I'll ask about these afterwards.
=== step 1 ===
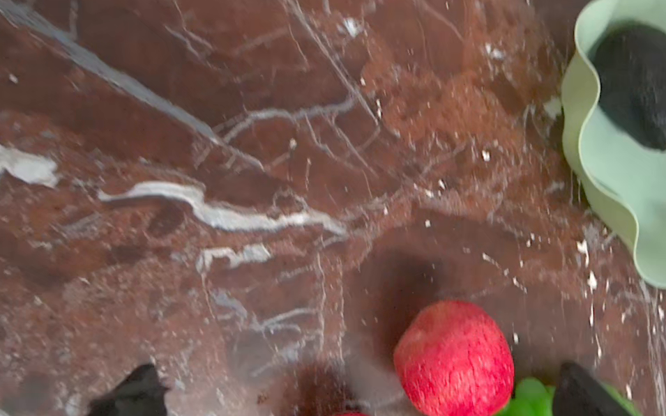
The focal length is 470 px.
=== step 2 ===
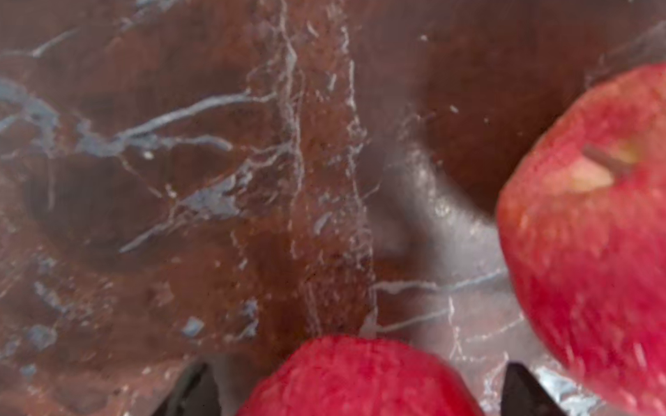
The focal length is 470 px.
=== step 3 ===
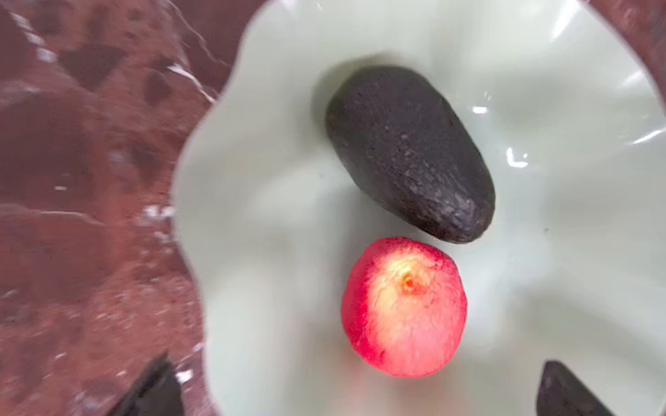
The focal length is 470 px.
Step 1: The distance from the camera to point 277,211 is twenty-six centimetres.
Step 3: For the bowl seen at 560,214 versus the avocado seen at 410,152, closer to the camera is the avocado.
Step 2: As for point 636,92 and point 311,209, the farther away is point 311,209.
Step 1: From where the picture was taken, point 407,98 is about twenty-nine centimetres away.
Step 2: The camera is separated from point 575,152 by eight centimetres.
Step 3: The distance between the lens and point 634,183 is twenty-two centimetres.
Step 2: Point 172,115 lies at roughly nine centimetres from the camera.
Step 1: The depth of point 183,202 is twenty-four centimetres.
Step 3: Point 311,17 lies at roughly nineteen centimetres from the camera.
